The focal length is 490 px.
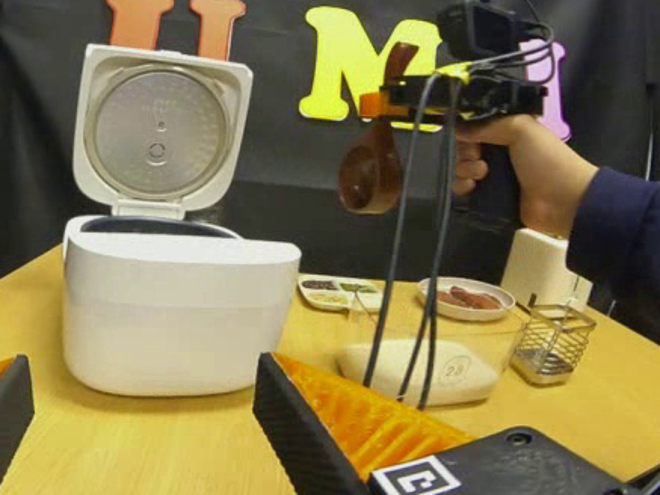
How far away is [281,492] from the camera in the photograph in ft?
1.115

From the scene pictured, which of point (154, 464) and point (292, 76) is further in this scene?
point (292, 76)

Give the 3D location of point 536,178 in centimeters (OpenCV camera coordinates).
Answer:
(15.6, -4.7, 33.1)

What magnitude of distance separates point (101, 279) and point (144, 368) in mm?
106

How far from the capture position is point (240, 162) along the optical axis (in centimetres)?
99.1

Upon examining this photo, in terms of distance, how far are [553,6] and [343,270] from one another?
894 millimetres

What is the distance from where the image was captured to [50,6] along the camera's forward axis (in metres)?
0.770

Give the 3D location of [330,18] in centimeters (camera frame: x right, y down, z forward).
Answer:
(2.9, -56.0, 95.9)

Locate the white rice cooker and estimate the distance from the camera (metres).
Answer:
(180, 329), 0.398 metres

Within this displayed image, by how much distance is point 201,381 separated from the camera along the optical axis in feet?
1.429

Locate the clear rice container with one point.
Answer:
[417, 370]

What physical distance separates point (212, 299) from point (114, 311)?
83mm

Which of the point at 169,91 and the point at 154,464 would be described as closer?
the point at 154,464

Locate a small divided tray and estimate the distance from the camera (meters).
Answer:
(340, 295), 0.832 meters

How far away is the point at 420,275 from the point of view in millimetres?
1136

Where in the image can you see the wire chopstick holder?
(548, 343)

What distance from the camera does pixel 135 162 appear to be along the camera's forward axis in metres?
0.586

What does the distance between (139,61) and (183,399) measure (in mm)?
447

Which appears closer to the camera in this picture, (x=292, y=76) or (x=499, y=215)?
(x=499, y=215)

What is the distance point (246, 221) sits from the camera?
102.3 cm

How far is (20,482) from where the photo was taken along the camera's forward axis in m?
0.263
